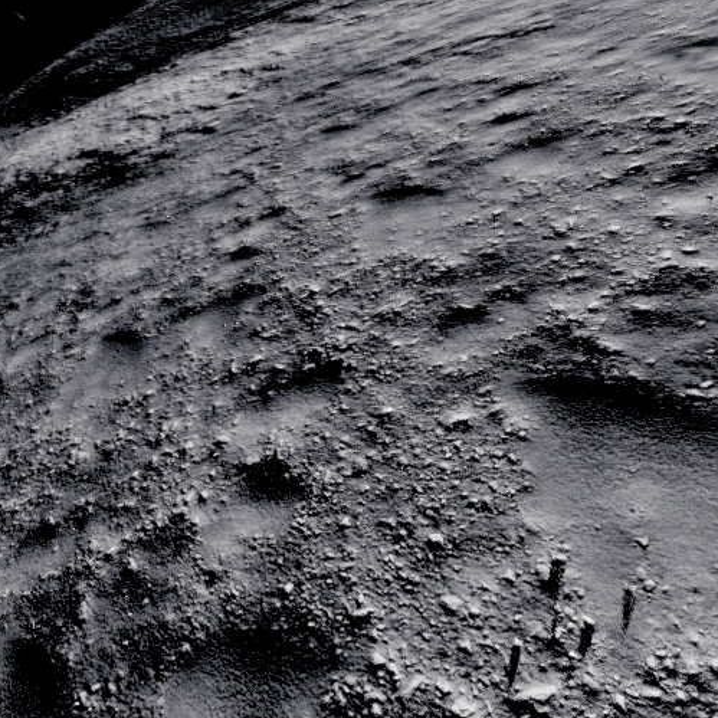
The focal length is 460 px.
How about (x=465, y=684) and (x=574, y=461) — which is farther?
(x=574, y=461)

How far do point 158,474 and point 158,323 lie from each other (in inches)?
108

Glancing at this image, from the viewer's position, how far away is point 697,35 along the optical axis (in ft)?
19.7

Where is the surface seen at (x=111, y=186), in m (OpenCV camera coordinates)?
(-7.14, -4.96, 14.17)

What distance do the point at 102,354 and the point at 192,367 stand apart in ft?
6.27

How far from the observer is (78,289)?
8.51 meters

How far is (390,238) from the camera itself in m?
5.27

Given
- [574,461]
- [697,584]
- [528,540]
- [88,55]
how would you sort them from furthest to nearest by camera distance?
[88,55], [574,461], [528,540], [697,584]

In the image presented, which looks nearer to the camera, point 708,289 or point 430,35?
point 708,289

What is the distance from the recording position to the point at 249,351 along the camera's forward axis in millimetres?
4802

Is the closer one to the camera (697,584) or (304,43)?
(697,584)

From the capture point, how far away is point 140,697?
2677 mm

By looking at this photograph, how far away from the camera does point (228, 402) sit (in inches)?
171

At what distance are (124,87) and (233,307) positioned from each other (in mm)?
29651

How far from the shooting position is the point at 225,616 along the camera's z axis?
2805 mm

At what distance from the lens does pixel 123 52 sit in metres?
33.9

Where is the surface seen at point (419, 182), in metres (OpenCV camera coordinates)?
(0.80, -2.27, 6.05)

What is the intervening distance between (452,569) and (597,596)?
721mm

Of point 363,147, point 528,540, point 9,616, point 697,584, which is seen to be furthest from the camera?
point 363,147

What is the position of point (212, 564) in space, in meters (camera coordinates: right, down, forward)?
(-0.99, 1.41, 3.12)

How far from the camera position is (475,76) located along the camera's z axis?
328 inches

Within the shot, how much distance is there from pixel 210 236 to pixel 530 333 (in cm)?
589

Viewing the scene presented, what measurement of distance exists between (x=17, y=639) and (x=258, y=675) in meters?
2.16
